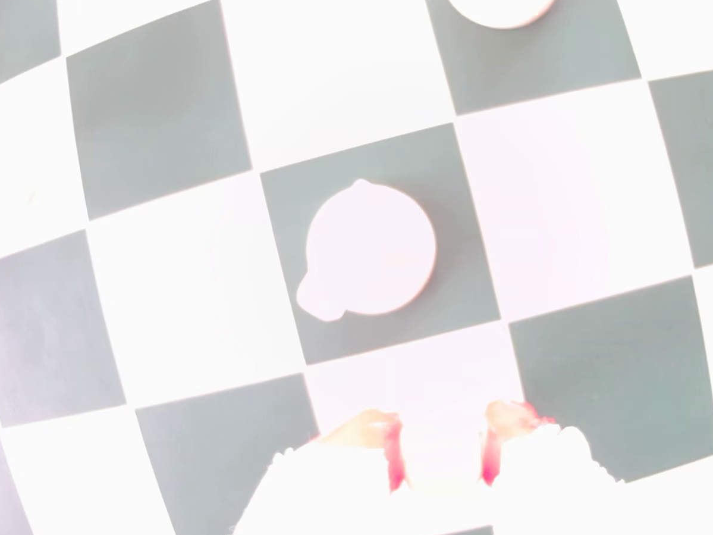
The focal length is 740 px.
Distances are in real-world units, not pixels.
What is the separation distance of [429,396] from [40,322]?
0.08 m

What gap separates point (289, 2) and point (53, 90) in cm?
5.4

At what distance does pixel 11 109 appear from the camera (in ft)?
0.47

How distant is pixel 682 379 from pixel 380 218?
6.5 cm

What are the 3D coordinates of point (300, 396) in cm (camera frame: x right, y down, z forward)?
(-1.1, 2.4, 13.5)

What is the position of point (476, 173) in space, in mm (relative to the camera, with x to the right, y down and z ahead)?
(22, -17, 131)

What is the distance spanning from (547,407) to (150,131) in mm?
93

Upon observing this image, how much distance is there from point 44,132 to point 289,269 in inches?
2.47

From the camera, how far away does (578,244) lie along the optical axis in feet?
0.42

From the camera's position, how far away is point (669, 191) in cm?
12.7

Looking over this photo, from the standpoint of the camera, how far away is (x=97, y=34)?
0.14 metres

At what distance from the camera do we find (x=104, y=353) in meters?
0.14

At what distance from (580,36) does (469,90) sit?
0.96 inches

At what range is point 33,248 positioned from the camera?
0.14m

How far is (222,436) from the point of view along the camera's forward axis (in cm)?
13.7

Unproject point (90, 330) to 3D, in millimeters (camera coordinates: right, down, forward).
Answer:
(-55, 13, 140)

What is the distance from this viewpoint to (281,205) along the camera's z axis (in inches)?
5.32

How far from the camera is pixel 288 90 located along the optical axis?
0.14m
